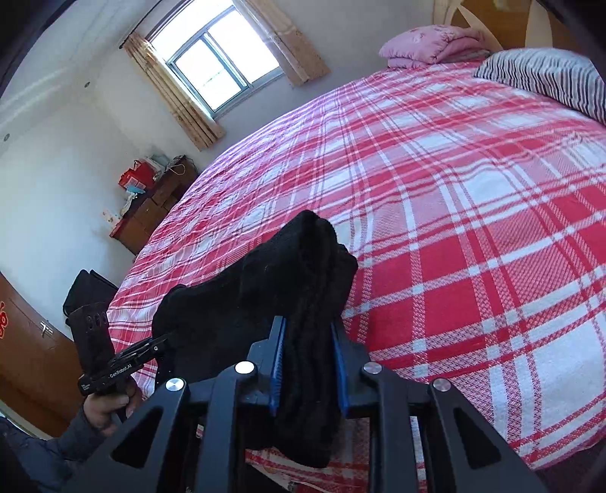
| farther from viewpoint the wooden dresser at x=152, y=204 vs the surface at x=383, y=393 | the wooden dresser at x=152, y=204 |
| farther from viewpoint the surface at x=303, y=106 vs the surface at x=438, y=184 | the surface at x=303, y=106 |
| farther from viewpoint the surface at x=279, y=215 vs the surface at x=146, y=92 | the surface at x=146, y=92 |
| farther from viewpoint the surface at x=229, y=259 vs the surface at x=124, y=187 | the surface at x=124, y=187 |
